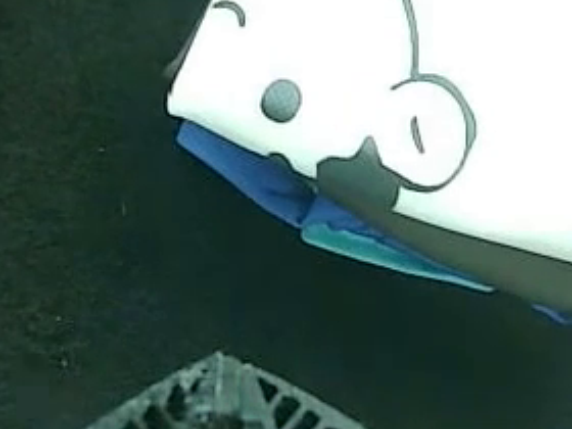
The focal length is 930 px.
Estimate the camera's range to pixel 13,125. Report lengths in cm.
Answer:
It's about 28.0 centimeters away.
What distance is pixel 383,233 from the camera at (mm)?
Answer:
It's roughly 271 millimeters from the lens.
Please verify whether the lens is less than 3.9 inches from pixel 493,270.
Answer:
nope
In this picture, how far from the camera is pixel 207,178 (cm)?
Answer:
I'd say 28.9 centimeters.
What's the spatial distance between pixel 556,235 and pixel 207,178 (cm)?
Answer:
I'd say 11.0 centimeters.
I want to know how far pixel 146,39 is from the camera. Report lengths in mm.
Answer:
286 millimeters from the camera.
